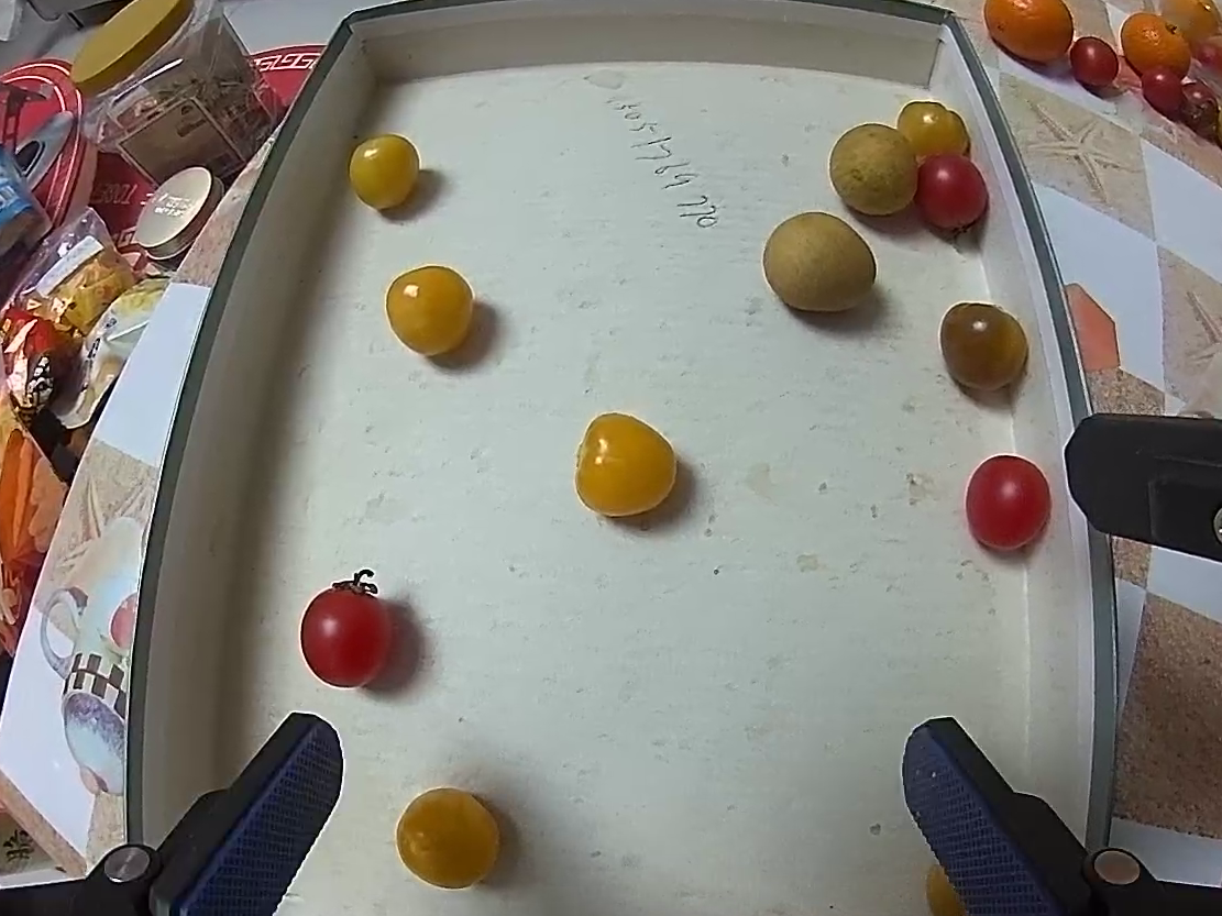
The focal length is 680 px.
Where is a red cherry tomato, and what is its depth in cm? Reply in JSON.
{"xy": [347, 625], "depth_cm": 13.4}
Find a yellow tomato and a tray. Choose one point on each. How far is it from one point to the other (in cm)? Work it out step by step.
Yellow tomato: pixel (621, 461), depth ≈ 13.9 cm
Tray: pixel (682, 708), depth ≈ 14.3 cm
Difference across the image ≈ 5.5 cm
Depth difference = 14.3 − 13.9 = 0.4 cm
Distance = √(difference across the image² + depth difference²) = √(5.5² + 0.4²) = 5.5 cm
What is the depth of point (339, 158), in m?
0.188
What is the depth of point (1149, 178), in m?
0.176
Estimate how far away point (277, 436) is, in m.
0.168
